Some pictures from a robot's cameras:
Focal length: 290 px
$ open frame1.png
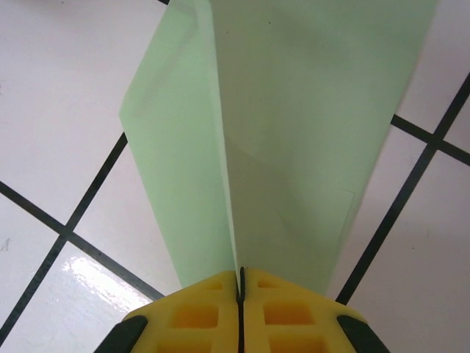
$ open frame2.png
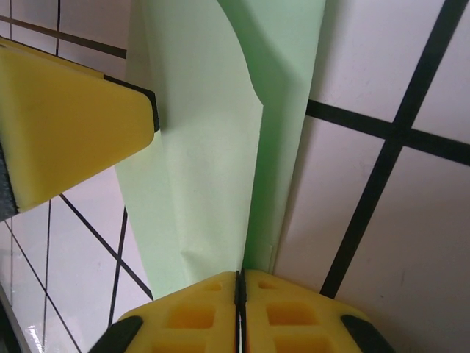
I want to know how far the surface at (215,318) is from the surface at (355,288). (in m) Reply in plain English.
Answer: The surface at (215,318) and the surface at (355,288) sit about 0.036 m from each other.
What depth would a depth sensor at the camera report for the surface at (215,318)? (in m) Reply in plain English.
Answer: The image puts the surface at (215,318) at a depth of 0.064 m.
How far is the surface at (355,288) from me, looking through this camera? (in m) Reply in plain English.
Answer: Seen from the camera, the surface at (355,288) lies at a depth of 0.073 m.
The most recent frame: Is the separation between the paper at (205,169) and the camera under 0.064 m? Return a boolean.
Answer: false
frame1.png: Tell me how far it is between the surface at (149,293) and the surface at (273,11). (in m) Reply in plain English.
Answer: Straight-line distance, the surface at (149,293) to the surface at (273,11): 0.116 m.
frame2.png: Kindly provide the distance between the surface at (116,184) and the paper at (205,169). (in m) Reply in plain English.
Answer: The segment joining the surface at (116,184) and the paper at (205,169) has a length of 0.071 m.
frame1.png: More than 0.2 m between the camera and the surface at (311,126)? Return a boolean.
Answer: false
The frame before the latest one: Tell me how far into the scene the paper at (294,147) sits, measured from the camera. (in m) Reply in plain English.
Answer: The image puts the paper at (294,147) at a depth of 0.105 m.
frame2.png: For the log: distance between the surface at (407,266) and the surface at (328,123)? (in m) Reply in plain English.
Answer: In the real scene, the surface at (407,266) and the surface at (328,123) are separated by 0.038 m, point to point.
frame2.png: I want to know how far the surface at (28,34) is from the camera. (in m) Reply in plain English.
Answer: The camera is separated from the surface at (28,34) by 0.209 m.
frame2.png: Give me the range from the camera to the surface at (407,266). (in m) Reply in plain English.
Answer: From the lens, the surface at (407,266) is about 0.065 m away.
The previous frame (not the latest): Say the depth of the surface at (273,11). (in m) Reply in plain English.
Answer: The z-distance from the camera to the surface at (273,11) is 0.109 m.
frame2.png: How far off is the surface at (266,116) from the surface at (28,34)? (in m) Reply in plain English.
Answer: The actual distance between the surface at (28,34) and the surface at (266,116) is close to 0.222 m.
